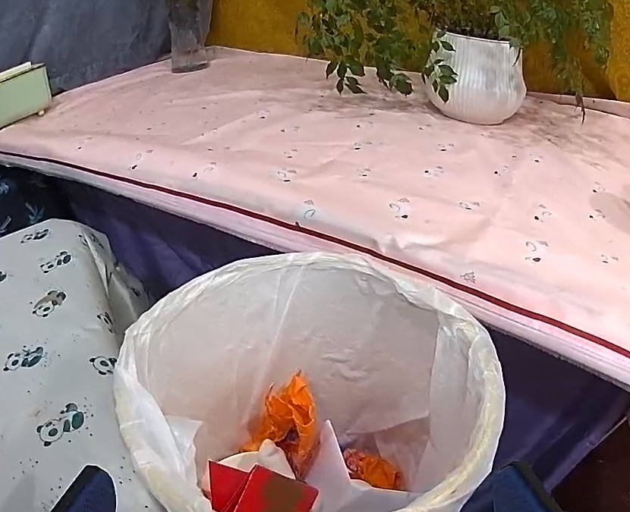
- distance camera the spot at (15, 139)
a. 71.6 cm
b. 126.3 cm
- a. 71.6 cm
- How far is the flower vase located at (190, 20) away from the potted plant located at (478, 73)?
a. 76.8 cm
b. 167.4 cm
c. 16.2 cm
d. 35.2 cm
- a. 76.8 cm
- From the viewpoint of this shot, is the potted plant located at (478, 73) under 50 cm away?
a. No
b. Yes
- a. No
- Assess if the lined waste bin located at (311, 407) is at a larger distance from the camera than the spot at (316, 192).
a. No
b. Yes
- a. No
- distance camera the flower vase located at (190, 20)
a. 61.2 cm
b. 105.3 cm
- b. 105.3 cm
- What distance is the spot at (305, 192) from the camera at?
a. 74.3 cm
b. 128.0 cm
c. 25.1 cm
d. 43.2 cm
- d. 43.2 cm
